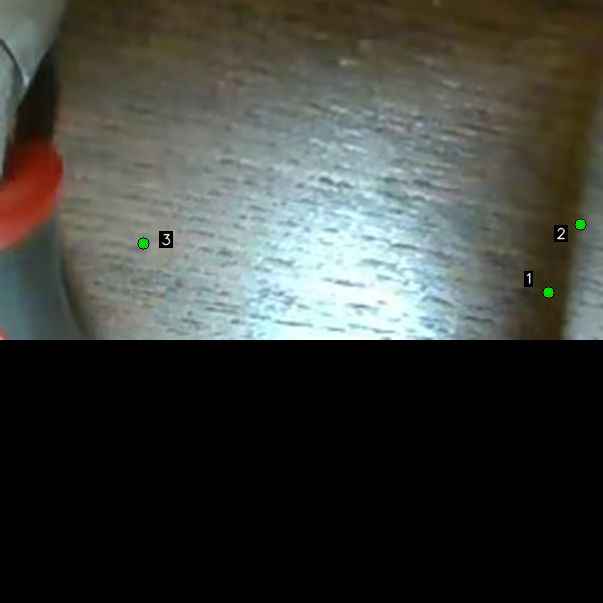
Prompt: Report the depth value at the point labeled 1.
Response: 8.7 centimeters

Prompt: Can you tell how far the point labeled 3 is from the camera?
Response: 8.0 centimeters

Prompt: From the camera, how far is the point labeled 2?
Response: 8.2 centimeters

